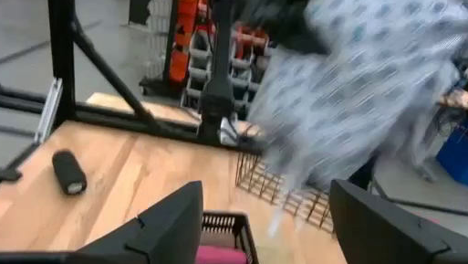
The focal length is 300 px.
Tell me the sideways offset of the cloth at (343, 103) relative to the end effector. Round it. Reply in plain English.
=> Compared with the fingertips, the cloth sits off to the side by 0.09 metres right.
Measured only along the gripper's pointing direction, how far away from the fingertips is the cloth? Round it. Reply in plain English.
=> The cloth lies ahead of the gripper tips, along the gripper axis, by 0.19 metres.
